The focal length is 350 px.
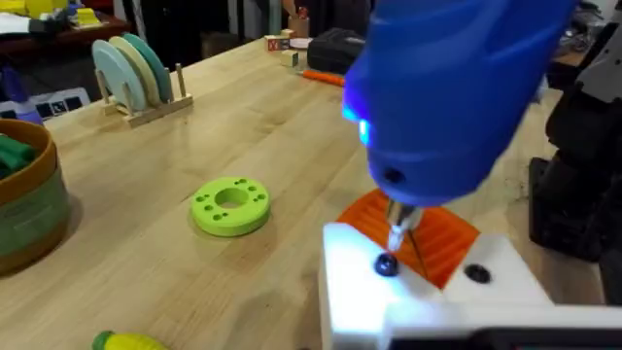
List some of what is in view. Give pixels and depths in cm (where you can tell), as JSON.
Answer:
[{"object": "green round disc", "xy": [231, 205], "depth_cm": 42.3}, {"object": "white holder", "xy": [351, 286]}, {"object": "bucket", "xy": [28, 210], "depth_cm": 31.4}, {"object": "dark screw", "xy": [386, 264]}, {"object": "yellow vegetable", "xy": [131, 341]}, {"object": "fat blue screwdriver", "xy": [457, 87], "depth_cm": 9.7}]

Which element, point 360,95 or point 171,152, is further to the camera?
point 171,152

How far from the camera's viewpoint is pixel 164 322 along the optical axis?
302 mm

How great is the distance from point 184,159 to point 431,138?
445 mm

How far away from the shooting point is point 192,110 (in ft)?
2.043

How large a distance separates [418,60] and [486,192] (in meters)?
0.440

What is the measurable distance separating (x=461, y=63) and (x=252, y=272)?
0.983ft

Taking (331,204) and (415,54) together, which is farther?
(331,204)

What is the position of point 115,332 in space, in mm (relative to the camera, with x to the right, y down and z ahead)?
(-160, 128, 293)

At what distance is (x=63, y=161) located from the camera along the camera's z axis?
1.568ft

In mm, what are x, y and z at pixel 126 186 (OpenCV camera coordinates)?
(-229, 10, 446)

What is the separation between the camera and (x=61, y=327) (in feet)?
0.964

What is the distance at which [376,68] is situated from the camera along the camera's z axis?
106 mm

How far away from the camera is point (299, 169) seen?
19.54 inches

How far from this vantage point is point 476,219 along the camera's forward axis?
0.436m

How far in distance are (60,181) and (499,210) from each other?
0.500m

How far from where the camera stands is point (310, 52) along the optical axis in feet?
2.655

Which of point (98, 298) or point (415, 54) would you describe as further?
point (98, 298)
